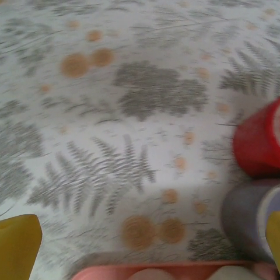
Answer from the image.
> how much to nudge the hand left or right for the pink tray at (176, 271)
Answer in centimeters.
2.8 centimeters to the right.
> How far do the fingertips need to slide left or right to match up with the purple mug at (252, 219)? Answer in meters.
0.089 meters to the right.
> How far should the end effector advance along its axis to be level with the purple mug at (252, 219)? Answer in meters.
~0.079 meters.
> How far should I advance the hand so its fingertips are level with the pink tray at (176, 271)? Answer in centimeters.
~9.2 centimeters.
